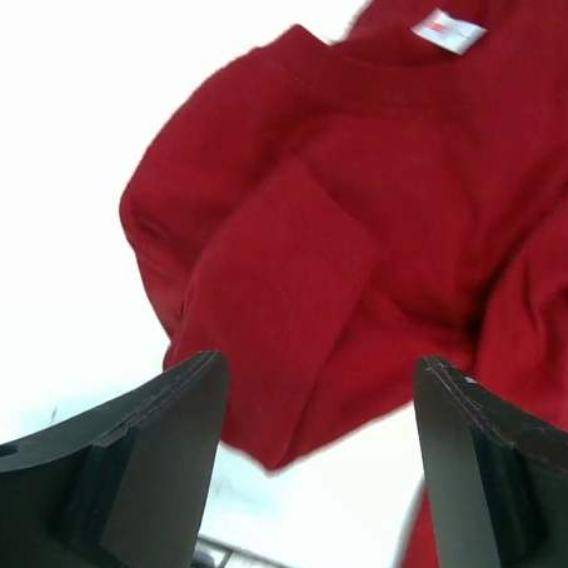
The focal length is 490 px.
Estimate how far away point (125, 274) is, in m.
0.235
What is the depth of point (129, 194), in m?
0.225
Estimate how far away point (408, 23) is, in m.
0.233
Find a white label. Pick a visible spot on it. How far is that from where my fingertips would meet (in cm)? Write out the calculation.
Where the fingertips would meet: at (318, 363), depth ≈ 14.9 cm
White label: at (454, 34), depth ≈ 23.9 cm
Ahead = object depth - fingertip depth = 23.9 - 14.9 = 9.0 cm
Right of the fingertips ≈ 6.4 cm
Down from the fingertips ≈ -15.2 cm
Total distance = √(ahead² + right² + down²) = √(9.0² + 6.4² + (-15.2)²) = 18.8 cm
